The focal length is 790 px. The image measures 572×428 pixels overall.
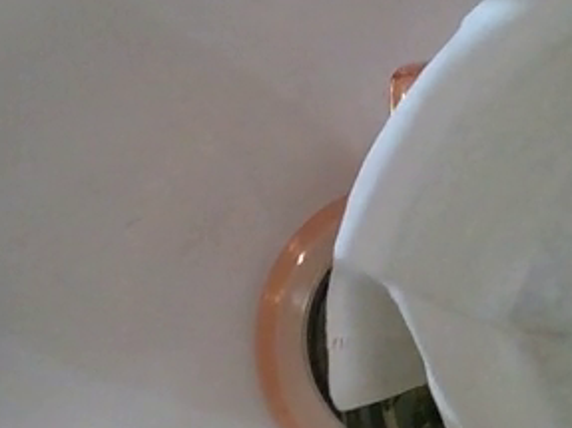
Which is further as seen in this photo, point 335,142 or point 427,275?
point 335,142

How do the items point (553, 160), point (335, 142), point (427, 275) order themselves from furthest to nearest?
point (335, 142) > point (553, 160) > point (427, 275)

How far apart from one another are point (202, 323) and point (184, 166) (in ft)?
0.170

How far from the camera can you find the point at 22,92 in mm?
261

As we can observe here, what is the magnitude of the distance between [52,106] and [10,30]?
28mm

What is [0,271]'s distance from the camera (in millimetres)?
251

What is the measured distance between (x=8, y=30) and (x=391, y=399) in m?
0.208

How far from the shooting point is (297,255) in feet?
0.855

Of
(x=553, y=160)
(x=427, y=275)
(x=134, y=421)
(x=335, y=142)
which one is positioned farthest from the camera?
(x=335, y=142)

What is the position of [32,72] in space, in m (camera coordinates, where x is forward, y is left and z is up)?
(0.262, 0.080, 0.045)

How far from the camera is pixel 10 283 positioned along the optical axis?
0.251 m

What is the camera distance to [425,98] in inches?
3.82

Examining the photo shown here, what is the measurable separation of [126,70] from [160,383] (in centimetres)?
10.2

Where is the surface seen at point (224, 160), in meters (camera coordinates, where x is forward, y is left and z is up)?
(0.265, 0.020, 0.018)

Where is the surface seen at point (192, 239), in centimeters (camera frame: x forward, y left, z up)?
(26.0, 3.0, -0.9)

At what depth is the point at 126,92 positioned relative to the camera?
26.5 centimetres

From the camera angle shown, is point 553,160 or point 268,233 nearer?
point 553,160

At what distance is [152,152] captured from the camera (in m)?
0.263

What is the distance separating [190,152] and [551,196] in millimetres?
154

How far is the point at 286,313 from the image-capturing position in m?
0.257

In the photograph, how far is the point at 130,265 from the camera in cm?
25.6

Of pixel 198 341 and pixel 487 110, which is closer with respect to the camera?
pixel 487 110
